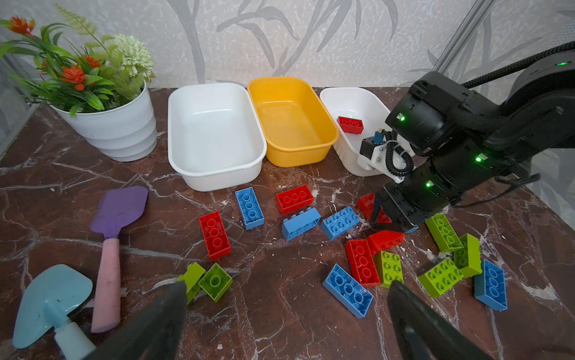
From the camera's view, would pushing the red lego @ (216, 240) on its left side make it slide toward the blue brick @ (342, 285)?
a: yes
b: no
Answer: a: yes
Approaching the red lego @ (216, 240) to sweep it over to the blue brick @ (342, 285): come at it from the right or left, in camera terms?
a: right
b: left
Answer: b: left
